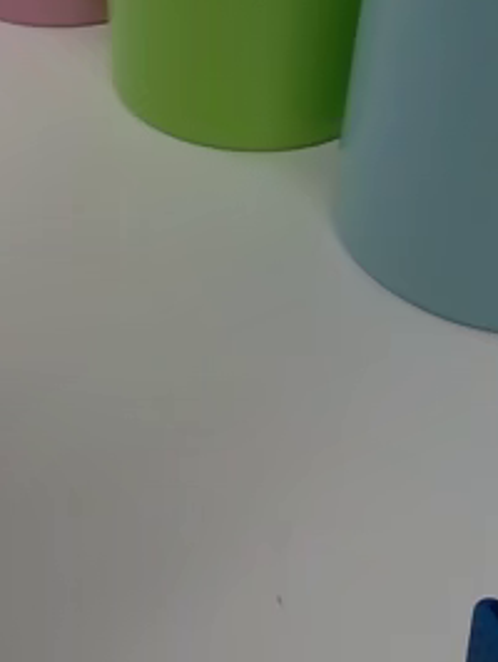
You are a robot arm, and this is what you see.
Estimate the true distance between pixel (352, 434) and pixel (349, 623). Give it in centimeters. 7.8
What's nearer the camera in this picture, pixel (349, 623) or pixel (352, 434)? pixel (349, 623)
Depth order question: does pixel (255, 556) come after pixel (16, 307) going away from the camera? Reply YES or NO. NO
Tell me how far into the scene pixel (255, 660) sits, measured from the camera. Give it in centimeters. 30.5
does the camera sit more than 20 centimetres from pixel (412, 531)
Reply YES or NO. YES
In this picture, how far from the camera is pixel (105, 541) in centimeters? 33.0
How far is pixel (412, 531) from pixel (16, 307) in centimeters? 18.3
